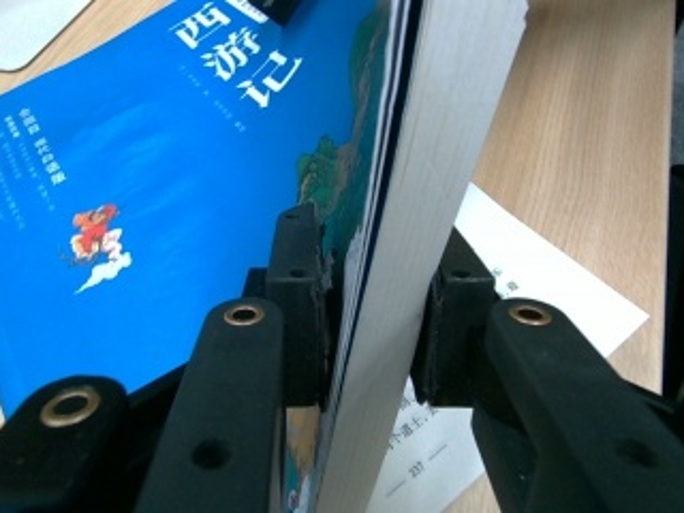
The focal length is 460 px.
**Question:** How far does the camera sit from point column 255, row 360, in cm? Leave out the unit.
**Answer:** 6.4

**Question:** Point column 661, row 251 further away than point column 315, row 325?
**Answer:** Yes.

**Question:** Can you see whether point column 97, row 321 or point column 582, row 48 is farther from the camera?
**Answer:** point column 582, row 48

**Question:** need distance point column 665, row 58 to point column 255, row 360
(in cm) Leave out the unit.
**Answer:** 26.3

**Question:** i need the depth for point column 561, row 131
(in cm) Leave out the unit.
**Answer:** 21.1

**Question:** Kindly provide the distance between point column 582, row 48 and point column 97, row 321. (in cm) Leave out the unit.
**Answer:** 26.0

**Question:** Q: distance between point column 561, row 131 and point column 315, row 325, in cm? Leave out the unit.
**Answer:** 17.9

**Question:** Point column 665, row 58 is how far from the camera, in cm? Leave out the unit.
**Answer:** 23.1

